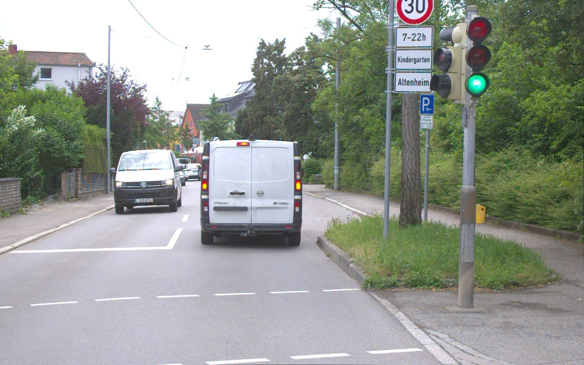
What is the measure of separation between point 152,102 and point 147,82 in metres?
1.20

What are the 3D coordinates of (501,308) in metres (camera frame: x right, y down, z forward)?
(2.35, 1.43, 11.56)

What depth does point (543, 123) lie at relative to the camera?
26.1 meters

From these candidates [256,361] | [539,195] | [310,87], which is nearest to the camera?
[256,361]

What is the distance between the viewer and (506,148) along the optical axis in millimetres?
29444

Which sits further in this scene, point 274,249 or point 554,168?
point 554,168

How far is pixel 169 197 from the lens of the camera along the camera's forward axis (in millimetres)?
31757

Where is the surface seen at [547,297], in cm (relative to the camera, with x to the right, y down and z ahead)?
(309, 141, 1247)

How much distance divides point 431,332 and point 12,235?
13.9 meters

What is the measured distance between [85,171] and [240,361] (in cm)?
3450

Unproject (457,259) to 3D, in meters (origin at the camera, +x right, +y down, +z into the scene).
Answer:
(2.15, 1.04, 13.43)

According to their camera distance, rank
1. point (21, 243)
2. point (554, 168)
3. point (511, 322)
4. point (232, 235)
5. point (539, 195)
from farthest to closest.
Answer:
point (554, 168)
point (539, 195)
point (21, 243)
point (232, 235)
point (511, 322)

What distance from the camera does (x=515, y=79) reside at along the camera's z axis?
91.1 feet

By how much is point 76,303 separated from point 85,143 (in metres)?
27.9

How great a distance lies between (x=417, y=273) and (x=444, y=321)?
8.51 ft

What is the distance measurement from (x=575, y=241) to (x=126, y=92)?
39.6 metres

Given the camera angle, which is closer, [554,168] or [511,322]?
[511,322]

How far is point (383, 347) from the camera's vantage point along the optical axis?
8.98 metres

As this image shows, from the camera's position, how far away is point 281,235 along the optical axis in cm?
1826

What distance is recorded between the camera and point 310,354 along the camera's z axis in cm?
856

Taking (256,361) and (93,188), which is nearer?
(256,361)

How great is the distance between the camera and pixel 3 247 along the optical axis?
62.5 ft

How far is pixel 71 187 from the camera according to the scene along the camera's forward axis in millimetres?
38618
